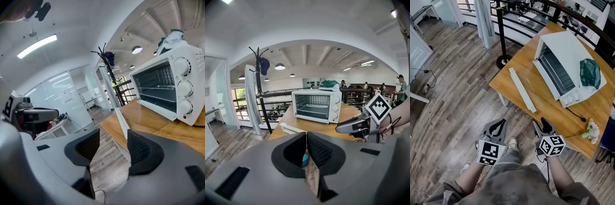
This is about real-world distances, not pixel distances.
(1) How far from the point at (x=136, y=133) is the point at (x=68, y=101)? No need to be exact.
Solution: About 2.5 m, straight-line.
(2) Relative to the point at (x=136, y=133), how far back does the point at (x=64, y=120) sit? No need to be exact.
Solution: My estimate is 1.5 m.
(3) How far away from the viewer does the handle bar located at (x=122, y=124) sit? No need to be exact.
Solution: Around 0.3 m.
